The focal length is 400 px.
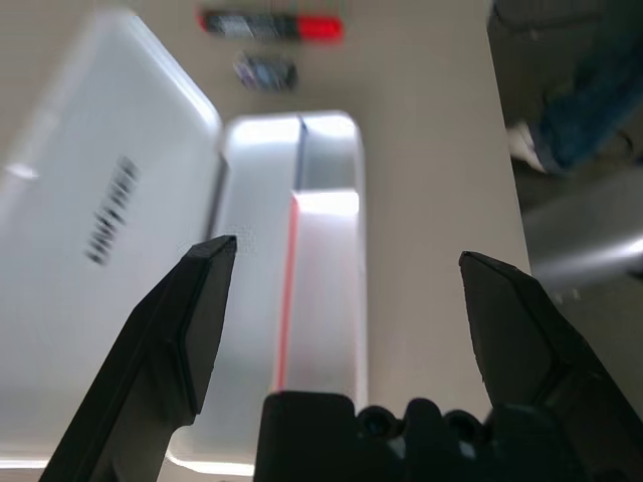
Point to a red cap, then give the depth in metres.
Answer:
(320, 28), 0.312 metres

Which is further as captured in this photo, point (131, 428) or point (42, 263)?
point (42, 263)

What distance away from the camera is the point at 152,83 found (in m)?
0.212

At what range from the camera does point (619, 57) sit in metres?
0.792

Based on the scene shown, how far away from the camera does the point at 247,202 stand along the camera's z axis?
0.786 ft

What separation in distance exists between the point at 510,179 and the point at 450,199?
0.037 metres

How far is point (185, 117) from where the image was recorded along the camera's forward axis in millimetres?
232

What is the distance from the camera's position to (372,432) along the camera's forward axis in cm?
6.2

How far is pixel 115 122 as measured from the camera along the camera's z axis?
0.186 m

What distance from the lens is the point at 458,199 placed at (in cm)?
22.9

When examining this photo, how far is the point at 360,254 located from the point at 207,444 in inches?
4.49

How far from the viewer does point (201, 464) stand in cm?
16.6

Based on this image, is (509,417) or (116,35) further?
(116,35)

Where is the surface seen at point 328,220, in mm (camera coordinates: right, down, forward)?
(4, -13, 230)

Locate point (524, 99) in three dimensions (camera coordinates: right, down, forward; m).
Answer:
(0.670, -0.467, 1.291)

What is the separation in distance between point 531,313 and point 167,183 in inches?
7.31

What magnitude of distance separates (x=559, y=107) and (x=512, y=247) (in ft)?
3.308

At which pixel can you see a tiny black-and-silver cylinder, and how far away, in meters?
(265, 71), 0.290 meters

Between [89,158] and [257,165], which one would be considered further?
[257,165]
